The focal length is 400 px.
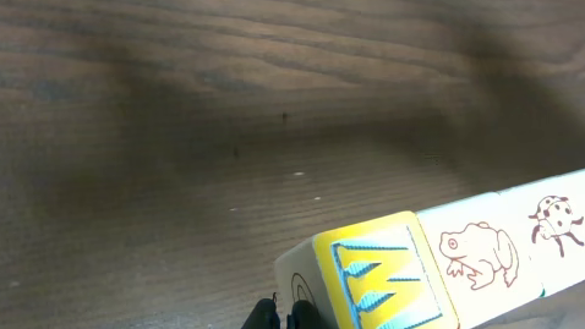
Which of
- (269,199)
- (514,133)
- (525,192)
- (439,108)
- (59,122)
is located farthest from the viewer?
(514,133)

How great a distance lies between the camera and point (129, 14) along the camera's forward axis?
21.4cm

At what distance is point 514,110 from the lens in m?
0.323

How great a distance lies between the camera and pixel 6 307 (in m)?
0.160

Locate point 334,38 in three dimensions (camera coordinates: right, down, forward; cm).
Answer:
(2.8, -8.3, 26.7)

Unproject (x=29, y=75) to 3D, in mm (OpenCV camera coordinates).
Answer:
(-124, -42, 186)

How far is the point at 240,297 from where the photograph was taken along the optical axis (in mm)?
199

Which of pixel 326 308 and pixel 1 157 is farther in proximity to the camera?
pixel 1 157

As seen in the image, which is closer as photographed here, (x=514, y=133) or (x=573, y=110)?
(x=514, y=133)

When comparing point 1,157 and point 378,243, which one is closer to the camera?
point 378,243

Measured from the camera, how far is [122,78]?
0.668ft

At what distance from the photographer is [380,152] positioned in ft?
0.845

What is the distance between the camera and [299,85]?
0.808 feet

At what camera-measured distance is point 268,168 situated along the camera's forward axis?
22.3cm

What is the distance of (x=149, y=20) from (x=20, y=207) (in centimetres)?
11.6

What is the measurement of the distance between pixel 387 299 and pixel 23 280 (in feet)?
0.517

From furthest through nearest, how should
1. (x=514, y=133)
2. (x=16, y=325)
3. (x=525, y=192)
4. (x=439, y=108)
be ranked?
(x=514, y=133) → (x=439, y=108) → (x=16, y=325) → (x=525, y=192)

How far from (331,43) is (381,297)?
0.686ft

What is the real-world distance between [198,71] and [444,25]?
7.98 inches

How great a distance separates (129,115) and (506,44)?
0.308 m

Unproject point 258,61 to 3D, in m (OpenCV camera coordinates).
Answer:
(-0.020, -0.061, 0.239)

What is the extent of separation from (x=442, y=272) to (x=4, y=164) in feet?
0.601

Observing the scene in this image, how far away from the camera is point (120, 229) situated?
7.27 inches
